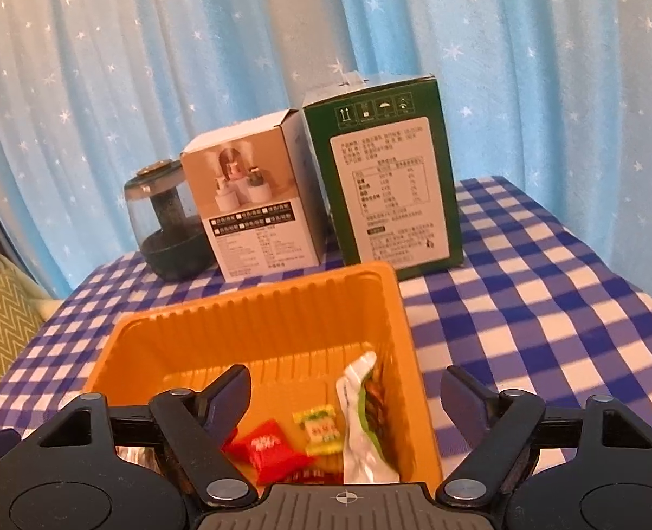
From the lens, the point at (x=252, y=308) is about 354 mm away.
The point at (x=529, y=99) sits 612 mm from the camera.
Between the point at (x=427, y=130) and the point at (x=339, y=257), the one that lies farther from the camera is the point at (x=339, y=257).
From where the picture was taken, the point at (x=377, y=436) is about 244 mm away.
